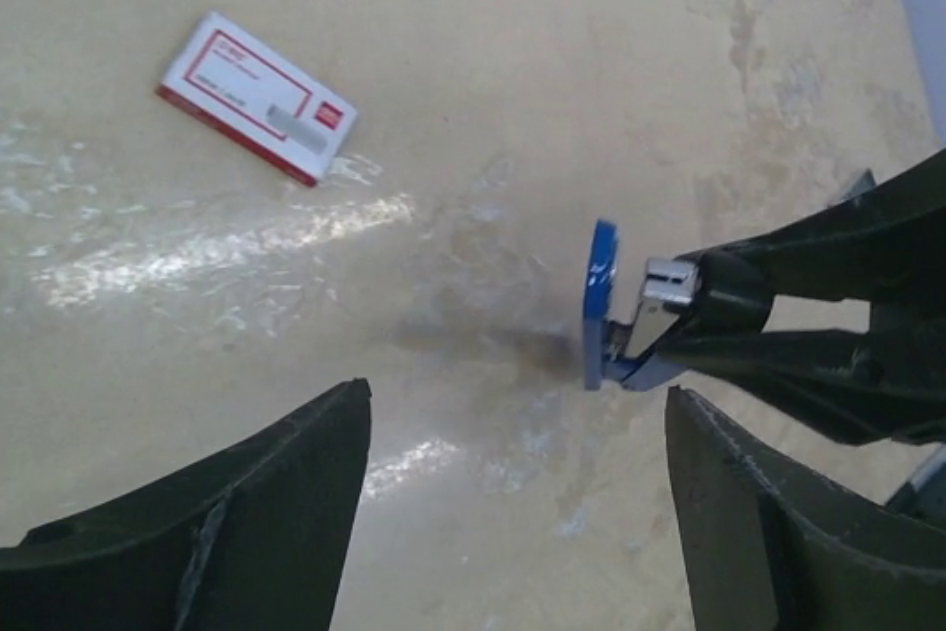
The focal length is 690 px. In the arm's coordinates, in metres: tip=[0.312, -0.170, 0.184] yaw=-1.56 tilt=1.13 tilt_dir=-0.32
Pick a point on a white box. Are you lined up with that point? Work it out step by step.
White box: pixel (231, 82)
Spot straight below the gripper: (292, 405)
Gap right in the picture ≈ -0.038 m
Gap up in the picture ≈ 0.125 m
Picture right, in the arm's axes = (cos(yaw), sin(yaw)) = (cos(-1.56), sin(-1.56)) = (0.011, -1.000)
Picture up, in the arm's axes = (-sin(yaw), cos(yaw)) = (1.000, 0.011)
Move = gap right × picture right + gap up × picture up = -0.038 × (0.011, -1.000) + 0.125 × (1.000, 0.011) = (0.125, 0.039) m
New position = tip + move = (0.312, -0.170) + (0.125, 0.039) = (0.437, -0.131) m
Distance to move = √(0.125² + 0.039²) = 0.131 m
Lined up (within 0.02 m)? 0.131 ≥ 0.02, so no
